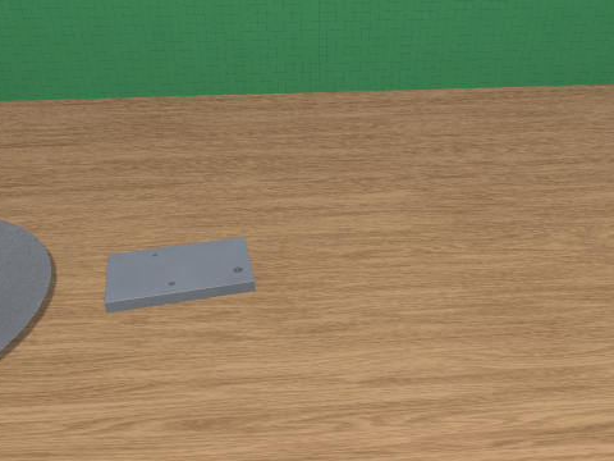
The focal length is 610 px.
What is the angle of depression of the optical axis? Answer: 35°
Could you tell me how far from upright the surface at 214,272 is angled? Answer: 90°
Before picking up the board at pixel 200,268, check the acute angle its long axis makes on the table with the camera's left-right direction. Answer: 12°
